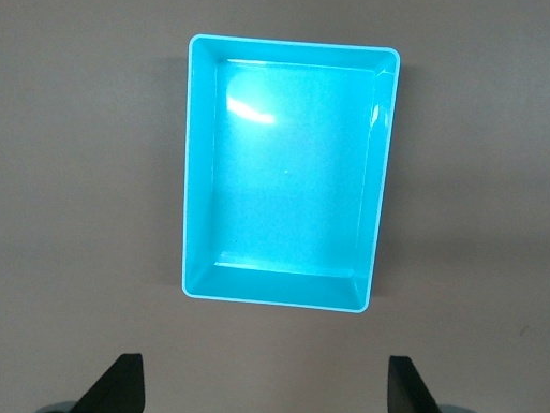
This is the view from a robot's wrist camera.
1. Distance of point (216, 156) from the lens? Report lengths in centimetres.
60.7 centimeters.
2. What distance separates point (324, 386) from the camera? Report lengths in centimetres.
66.0 centimeters.
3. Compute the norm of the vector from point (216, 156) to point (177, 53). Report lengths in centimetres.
14.9 centimeters.
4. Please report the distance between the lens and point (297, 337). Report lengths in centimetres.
64.8 centimeters.
